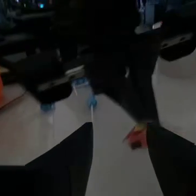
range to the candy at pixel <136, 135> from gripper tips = 19.3 cm
